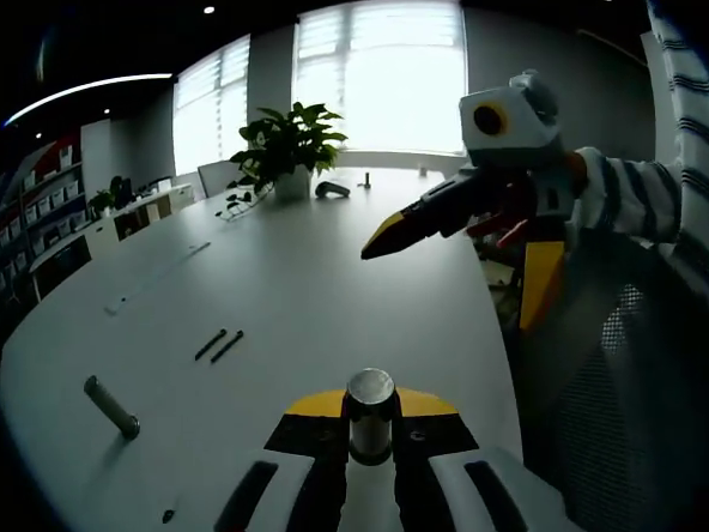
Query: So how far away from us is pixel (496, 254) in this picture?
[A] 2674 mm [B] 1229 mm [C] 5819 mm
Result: B
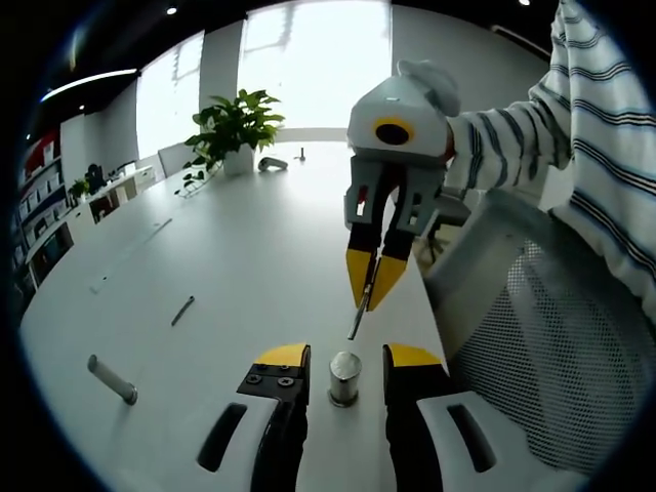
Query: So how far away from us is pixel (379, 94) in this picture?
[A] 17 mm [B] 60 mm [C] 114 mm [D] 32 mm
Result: C
